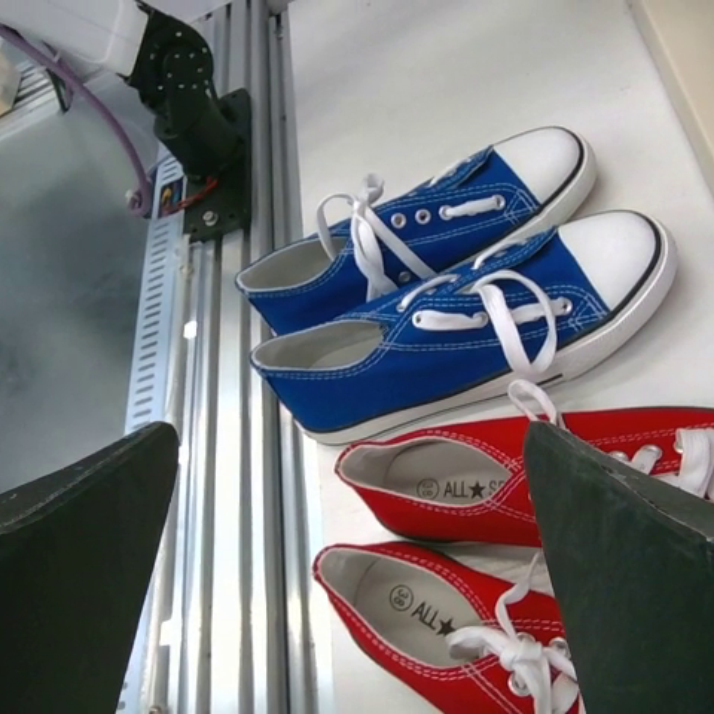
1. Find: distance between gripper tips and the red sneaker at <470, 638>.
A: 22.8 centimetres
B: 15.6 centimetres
B
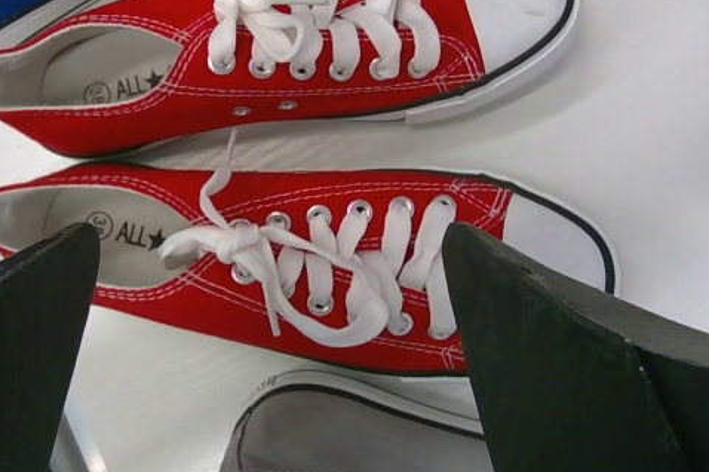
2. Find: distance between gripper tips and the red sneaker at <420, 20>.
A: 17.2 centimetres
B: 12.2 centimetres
B
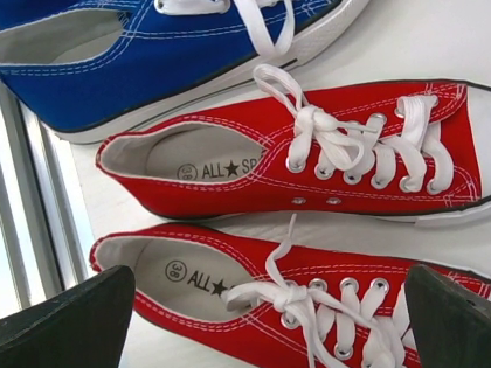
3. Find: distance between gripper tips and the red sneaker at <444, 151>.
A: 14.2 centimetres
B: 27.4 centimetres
A
